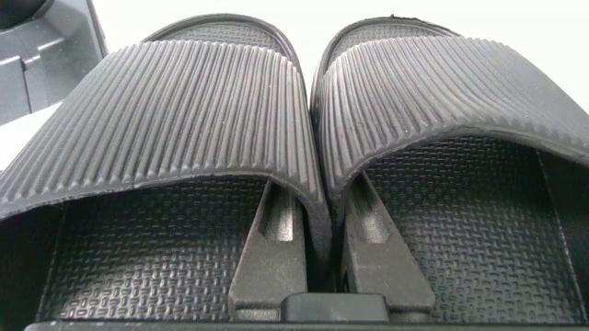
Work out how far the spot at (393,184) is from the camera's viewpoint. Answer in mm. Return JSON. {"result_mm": 110}
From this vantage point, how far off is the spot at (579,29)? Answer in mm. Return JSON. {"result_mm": 296}
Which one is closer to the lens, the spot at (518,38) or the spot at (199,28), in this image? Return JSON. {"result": "spot at (199,28)"}
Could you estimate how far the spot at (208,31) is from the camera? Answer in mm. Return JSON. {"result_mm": 143}
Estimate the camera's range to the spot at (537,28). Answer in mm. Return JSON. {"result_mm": 305}
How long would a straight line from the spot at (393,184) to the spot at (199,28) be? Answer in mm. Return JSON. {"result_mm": 116}
